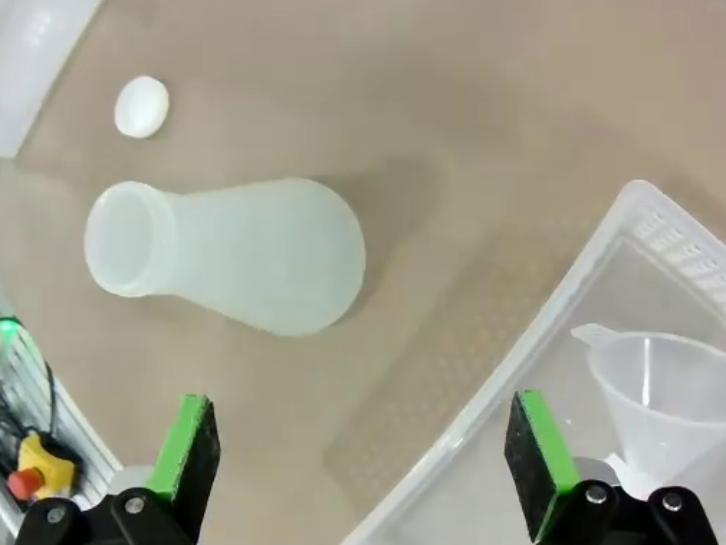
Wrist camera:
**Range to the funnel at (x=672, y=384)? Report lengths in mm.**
about 270 millimetres

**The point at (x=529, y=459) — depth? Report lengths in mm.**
about 115 millimetres

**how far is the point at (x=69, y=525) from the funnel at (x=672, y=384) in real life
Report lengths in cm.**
about 30.7 centimetres

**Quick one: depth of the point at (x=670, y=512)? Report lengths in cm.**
about 8.3 centimetres

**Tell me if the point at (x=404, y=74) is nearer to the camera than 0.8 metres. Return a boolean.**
true

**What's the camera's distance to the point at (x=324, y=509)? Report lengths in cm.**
about 34.5 centimetres

